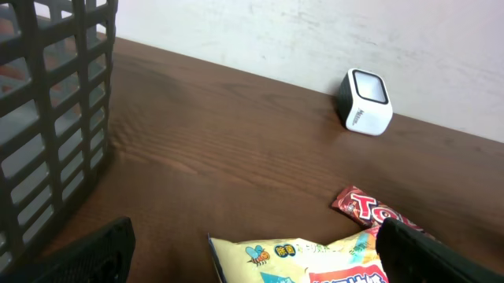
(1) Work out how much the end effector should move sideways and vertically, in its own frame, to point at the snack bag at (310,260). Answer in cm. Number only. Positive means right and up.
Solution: 4.9, -11.3
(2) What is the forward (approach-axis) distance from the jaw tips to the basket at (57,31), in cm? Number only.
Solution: 6.6
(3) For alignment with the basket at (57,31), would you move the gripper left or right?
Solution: left
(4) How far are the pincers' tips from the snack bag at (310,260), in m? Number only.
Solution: 0.146
